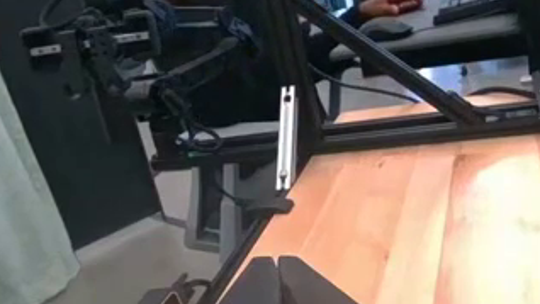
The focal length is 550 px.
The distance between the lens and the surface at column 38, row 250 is 2.464 m.
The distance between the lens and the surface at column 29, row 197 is 2.425 m.
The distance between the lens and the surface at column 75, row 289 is 2.561 m.
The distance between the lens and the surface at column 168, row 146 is 0.978 m.
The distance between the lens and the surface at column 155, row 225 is 3.049 m.
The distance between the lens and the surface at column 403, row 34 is 1.145 m.
